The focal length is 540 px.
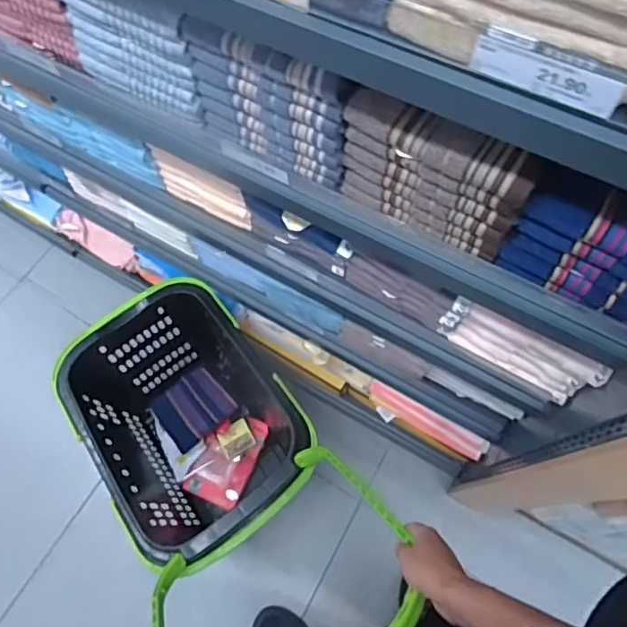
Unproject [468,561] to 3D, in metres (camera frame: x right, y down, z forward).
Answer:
(0.377, 0.584, 1.426)

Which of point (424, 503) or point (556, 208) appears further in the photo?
point (424, 503)

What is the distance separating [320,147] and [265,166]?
0.371 ft

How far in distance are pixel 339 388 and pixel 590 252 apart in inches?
37.15

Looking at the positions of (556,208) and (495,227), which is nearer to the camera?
(556,208)

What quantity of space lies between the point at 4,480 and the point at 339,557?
1.235 meters

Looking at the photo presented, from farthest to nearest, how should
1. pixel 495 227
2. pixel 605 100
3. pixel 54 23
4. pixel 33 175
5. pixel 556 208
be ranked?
pixel 33 175, pixel 54 23, pixel 495 227, pixel 556 208, pixel 605 100

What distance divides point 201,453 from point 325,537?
36.2cm

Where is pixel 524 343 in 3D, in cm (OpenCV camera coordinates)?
(28.3, 3.3, 74.6)

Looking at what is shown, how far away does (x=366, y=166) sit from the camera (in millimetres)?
573

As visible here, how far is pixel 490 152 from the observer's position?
471 millimetres

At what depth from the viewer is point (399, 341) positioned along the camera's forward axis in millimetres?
1005

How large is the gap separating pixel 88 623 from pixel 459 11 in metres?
1.673

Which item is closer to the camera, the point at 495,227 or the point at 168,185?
the point at 495,227

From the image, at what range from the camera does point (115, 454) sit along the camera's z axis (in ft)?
3.788

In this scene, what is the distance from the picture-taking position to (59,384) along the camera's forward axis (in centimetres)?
117.1

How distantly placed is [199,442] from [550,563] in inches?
34.49

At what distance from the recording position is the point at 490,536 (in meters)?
1.419

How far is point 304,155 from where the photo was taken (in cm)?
60.8

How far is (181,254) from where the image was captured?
1230 mm

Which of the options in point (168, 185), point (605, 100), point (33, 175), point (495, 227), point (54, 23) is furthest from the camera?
point (33, 175)

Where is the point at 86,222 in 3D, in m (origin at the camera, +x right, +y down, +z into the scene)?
(-0.622, -0.260, 1.468)

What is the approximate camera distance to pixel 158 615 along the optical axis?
35.56 inches
